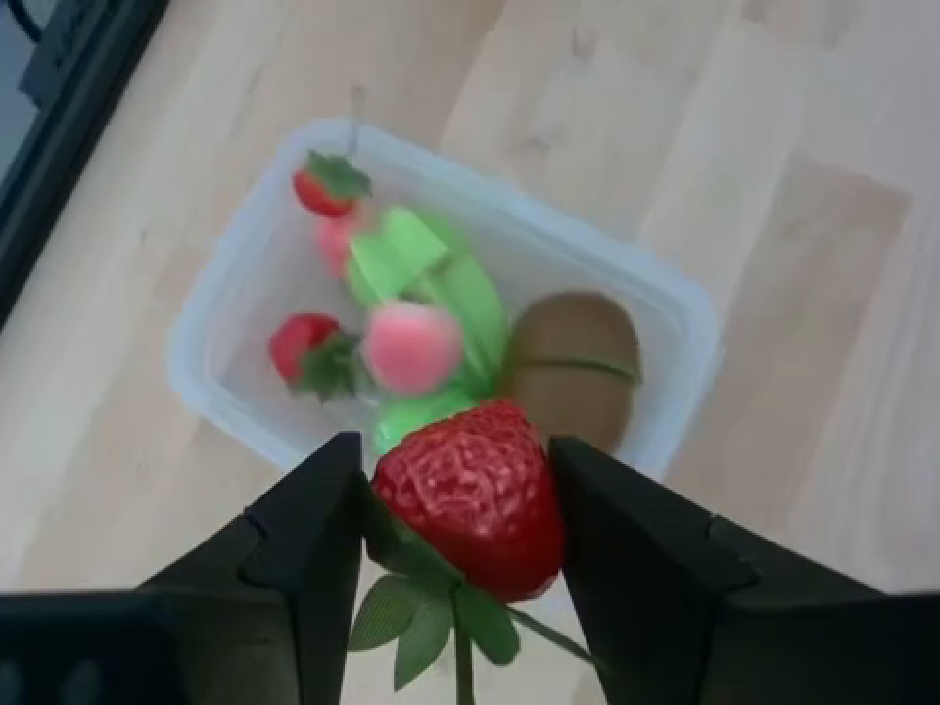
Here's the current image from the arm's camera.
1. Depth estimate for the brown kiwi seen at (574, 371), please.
210 mm
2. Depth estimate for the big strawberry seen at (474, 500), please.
89 mm
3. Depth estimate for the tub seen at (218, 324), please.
238 mm
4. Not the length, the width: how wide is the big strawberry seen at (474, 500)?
28 mm
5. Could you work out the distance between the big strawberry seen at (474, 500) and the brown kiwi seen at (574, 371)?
131 mm
